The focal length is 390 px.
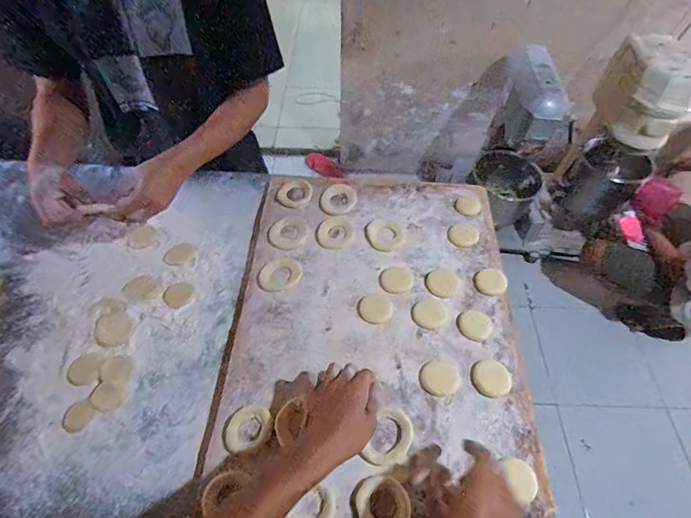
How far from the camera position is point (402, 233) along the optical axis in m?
0.69

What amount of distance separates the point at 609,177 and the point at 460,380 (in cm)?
147.1

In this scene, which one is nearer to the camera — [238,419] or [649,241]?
[238,419]

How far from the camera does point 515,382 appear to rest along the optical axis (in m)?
0.54

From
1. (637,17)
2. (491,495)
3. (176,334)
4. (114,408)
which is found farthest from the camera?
(637,17)

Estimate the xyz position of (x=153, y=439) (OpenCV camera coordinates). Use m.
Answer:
(-0.254, 0.239, 0.517)

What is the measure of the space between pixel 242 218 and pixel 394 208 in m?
0.29

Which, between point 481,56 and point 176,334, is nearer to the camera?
point 176,334

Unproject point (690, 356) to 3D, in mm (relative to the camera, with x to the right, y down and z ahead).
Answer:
(1376, 388, 1558)

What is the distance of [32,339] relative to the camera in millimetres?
597

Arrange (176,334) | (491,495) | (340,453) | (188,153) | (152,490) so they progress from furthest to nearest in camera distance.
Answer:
(188,153)
(176,334)
(152,490)
(340,453)
(491,495)

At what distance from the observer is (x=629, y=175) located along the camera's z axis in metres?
1.53

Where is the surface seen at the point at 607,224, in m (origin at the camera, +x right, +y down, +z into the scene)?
(1.094, -0.144, 1.631)

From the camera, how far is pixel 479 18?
163.6 cm

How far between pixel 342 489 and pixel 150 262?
473 mm

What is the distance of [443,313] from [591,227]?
143.1cm

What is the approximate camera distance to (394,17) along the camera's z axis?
1.61m

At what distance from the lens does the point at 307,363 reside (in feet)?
1.81

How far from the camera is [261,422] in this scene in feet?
1.66

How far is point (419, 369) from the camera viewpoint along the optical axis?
0.55 meters

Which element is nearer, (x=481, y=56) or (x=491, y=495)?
(x=491, y=495)

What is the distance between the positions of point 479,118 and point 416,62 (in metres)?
0.40

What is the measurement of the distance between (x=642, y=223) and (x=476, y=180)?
64.9 cm
